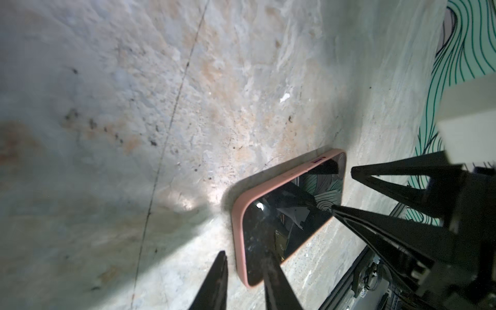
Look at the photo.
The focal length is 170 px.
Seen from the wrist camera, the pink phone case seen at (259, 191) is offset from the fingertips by 11 mm to the right.
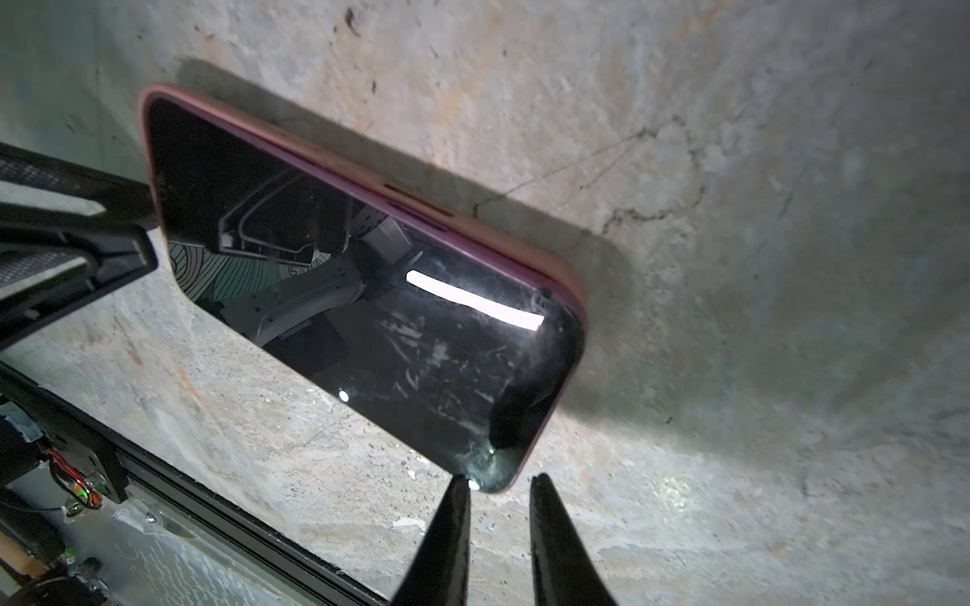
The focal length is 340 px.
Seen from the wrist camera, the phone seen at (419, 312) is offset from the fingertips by 20 mm to the left.
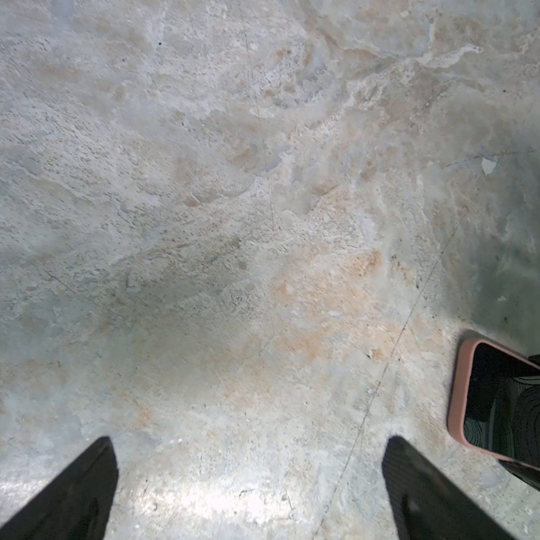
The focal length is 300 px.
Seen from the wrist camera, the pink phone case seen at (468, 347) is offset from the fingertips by 171 mm to the right.
